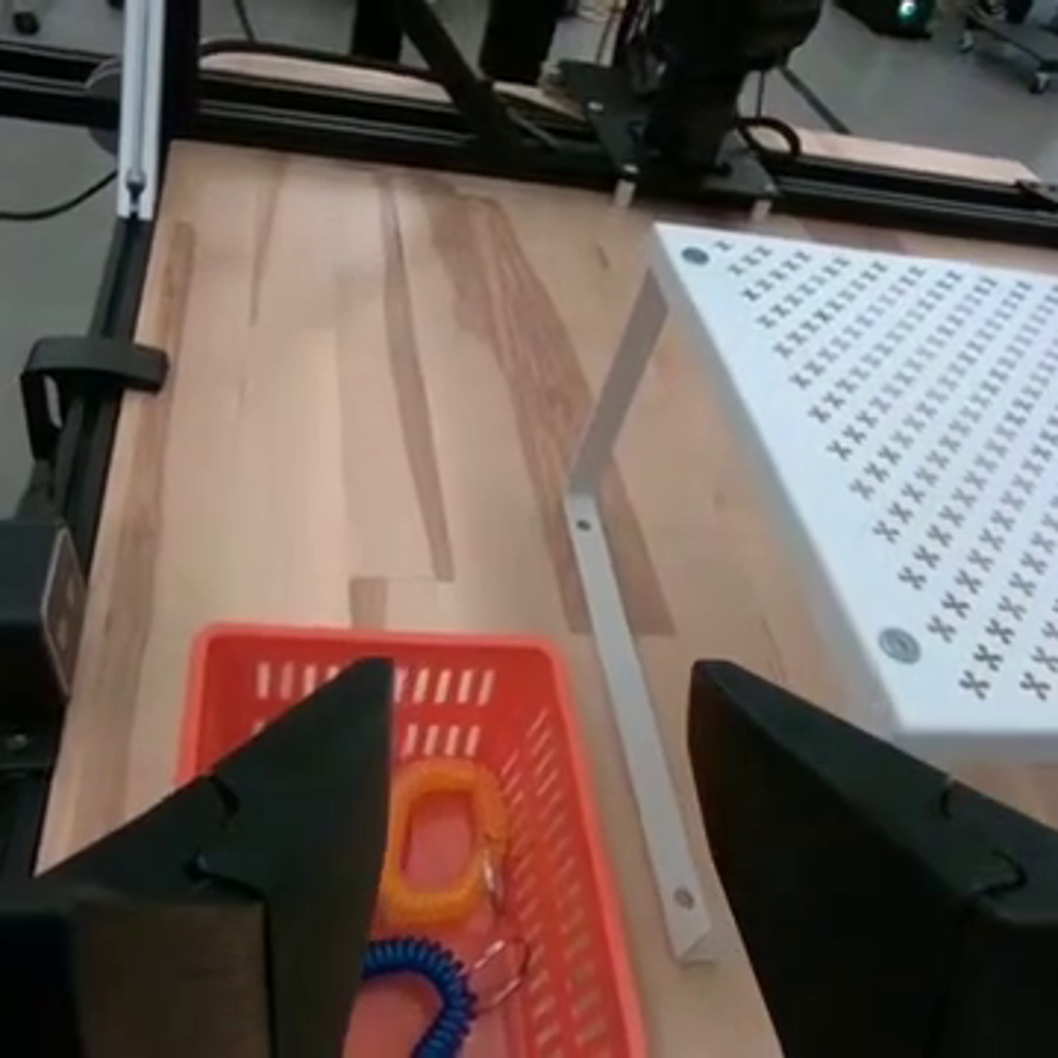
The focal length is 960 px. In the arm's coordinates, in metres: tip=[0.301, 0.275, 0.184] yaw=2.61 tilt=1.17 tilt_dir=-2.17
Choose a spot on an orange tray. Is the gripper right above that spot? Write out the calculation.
Orange tray: at (483, 689)
Where the gripper would land: below the image
Error right in the image: about 0.024 m
Error up in the image: about 0.120 m
Image right, in the arm's axes = (cos(yaw), sin(yaw)) = (cos(2.61), sin(2.61)) = (-0.862, 0.507)
Image up, in the arm's axes = (-sin(yaw), cos(yaw)) = (-0.507, -0.862)
Move = error right * image right + error up * image up = 0.024 * (-0.862, 0.507) + 0.120 * (-0.507, -0.862) = (-0.082, -0.091) m
Goal = tip + move = (0.301, 0.275) + (-0.082, -0.091) = (0.219, 0.184) m
Distance to move = sqrt((-0.082)^2 + (-0.091)^2) = 0.122 m
Lined up (within 0.02 m)? 0.122 >= 0.02, so no
